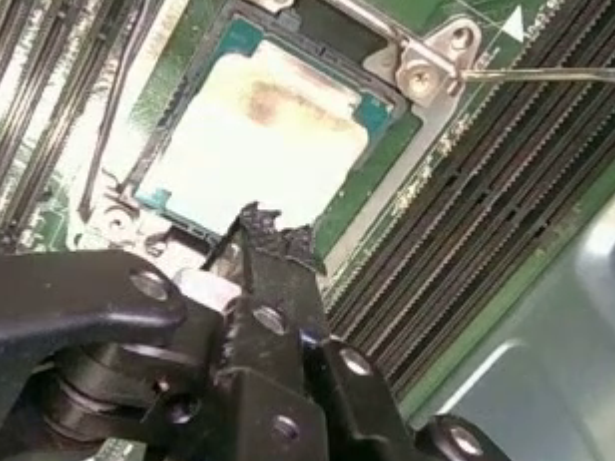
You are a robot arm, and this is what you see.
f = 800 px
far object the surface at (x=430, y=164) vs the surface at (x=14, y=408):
surface at (x=430, y=164)
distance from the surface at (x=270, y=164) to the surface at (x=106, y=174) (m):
0.042
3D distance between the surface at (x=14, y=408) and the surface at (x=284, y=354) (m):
0.040
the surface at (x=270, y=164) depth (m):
0.201
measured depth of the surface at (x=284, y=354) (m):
0.118
